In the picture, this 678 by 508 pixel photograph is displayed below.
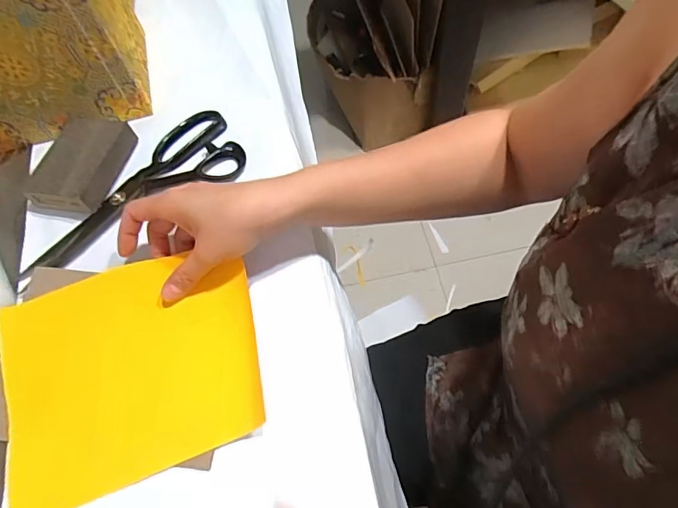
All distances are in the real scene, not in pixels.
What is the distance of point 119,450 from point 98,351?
0.265 feet

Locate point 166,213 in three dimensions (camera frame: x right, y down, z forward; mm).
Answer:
(-135, -32, 372)

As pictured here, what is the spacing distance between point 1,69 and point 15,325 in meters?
0.235

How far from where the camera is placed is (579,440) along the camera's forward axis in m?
0.224

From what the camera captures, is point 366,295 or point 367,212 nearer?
point 367,212

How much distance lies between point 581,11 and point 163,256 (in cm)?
132.2

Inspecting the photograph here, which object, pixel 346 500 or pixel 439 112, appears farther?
pixel 439 112

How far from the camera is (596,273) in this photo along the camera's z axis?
211mm

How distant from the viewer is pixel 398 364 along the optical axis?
52.9 cm

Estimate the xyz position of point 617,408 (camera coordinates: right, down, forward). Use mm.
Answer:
(123, 68, 205)

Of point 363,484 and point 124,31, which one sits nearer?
point 363,484

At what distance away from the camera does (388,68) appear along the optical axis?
1144mm

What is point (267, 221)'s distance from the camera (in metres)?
0.363

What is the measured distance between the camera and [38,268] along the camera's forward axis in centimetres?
42.2

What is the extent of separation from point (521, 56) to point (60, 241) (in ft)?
4.116

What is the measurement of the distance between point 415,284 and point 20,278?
90.2 cm

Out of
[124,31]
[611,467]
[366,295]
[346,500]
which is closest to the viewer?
[611,467]

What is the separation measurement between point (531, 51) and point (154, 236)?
1231 millimetres

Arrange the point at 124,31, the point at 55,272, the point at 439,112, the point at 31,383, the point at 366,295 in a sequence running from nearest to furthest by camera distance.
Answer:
the point at 31,383 → the point at 55,272 → the point at 124,31 → the point at 366,295 → the point at 439,112

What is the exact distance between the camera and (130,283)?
0.402 metres

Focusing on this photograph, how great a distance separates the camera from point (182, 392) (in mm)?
368

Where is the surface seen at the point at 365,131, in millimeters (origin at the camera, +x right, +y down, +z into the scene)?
(79, -353, 1350)

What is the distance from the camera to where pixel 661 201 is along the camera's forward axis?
186 mm
